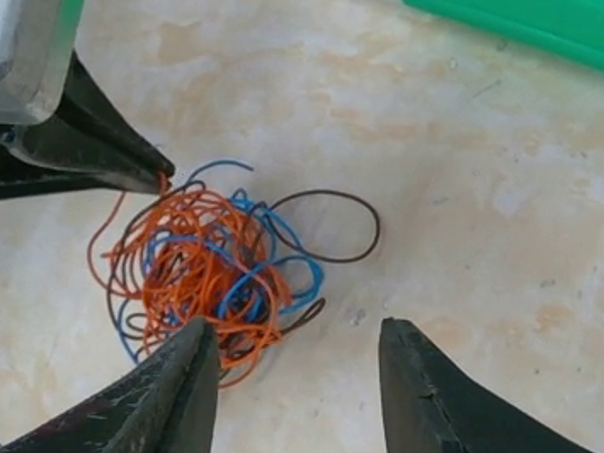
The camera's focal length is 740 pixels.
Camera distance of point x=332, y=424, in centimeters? 32.9 cm
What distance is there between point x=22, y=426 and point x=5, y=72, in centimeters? 29.5 cm
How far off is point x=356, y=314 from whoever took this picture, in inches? 13.3 in
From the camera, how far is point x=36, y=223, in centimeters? 44.1 cm
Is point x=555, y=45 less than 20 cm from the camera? nope
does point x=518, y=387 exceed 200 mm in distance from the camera yep
